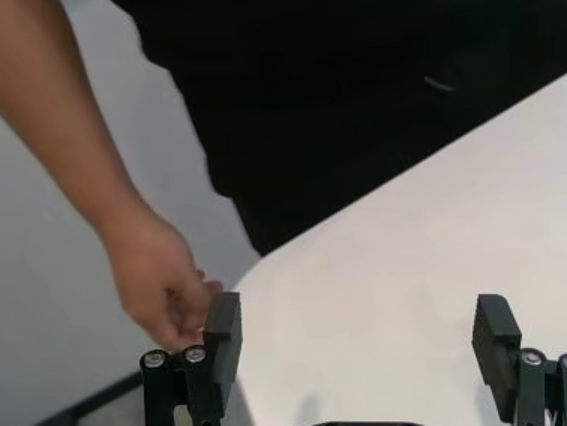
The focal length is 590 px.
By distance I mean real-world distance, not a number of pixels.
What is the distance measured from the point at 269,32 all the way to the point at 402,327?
225 millimetres

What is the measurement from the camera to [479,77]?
451mm

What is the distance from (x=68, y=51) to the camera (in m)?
0.432

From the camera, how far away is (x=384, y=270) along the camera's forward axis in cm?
33.0

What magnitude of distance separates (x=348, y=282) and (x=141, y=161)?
3.376 ft

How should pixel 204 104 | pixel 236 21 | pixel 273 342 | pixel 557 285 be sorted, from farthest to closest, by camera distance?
pixel 204 104, pixel 236 21, pixel 273 342, pixel 557 285

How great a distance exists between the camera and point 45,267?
134.7cm

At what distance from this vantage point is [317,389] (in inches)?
11.24

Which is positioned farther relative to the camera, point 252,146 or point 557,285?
point 252,146

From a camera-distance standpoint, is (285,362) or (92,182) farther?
(92,182)

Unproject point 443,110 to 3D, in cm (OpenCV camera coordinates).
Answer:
(12.7, -8.1, 45.4)

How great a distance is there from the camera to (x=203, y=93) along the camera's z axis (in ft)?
1.552

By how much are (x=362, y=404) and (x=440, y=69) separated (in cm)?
27.5

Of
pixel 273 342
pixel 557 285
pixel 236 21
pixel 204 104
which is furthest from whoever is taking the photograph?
pixel 204 104

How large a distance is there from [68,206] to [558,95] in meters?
1.114

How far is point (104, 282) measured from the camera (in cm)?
140.3

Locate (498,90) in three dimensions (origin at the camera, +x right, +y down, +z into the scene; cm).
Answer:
(17.5, -9.9, 46.2)

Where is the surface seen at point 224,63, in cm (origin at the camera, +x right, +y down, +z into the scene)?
(-4.3, -11.0, 42.8)

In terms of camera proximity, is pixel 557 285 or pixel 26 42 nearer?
pixel 557 285

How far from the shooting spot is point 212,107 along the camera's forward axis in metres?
0.480

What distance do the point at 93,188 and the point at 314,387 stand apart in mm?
229

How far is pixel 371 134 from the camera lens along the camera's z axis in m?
0.463

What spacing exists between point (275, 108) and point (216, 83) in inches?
1.93
